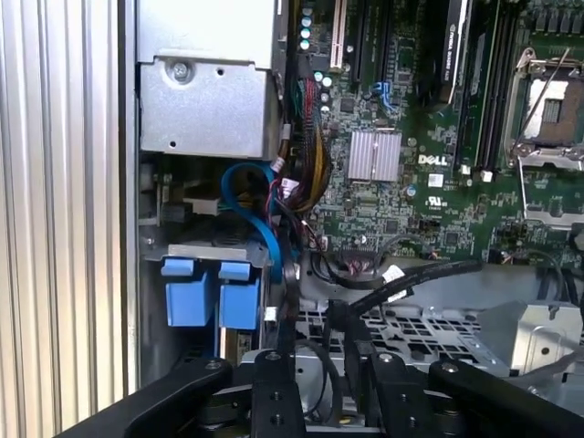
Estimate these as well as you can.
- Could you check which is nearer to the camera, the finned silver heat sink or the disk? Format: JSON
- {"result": "disk"}
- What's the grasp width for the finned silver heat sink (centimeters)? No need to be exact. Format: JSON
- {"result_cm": 4}
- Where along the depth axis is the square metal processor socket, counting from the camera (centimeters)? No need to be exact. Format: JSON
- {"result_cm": 31}
